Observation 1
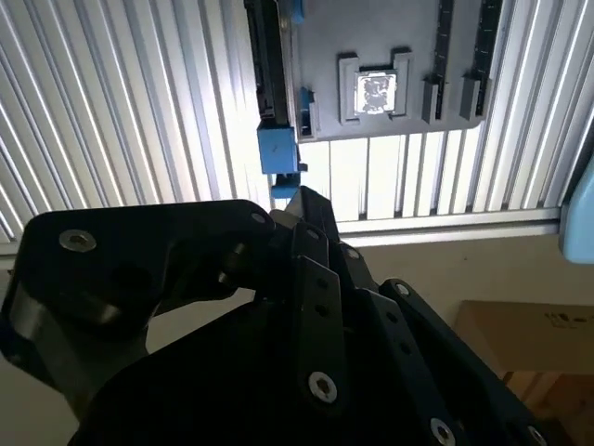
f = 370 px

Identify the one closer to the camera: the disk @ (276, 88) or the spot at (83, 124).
disk @ (276, 88)
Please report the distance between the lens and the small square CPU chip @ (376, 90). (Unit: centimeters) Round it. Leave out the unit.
32
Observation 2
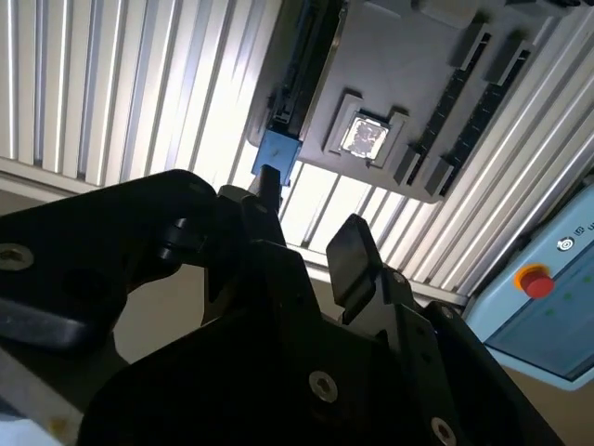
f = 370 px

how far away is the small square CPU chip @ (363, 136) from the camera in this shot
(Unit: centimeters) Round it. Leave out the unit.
33
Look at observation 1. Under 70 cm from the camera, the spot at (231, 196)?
yep
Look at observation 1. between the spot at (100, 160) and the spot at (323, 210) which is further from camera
spot at (100, 160)
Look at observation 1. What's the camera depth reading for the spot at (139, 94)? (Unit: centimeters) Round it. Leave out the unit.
34
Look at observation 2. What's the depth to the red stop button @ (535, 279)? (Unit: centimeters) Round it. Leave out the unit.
38
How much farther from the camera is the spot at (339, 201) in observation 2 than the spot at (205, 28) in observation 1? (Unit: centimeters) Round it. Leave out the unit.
7
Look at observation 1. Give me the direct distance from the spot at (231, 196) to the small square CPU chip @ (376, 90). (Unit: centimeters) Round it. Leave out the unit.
18
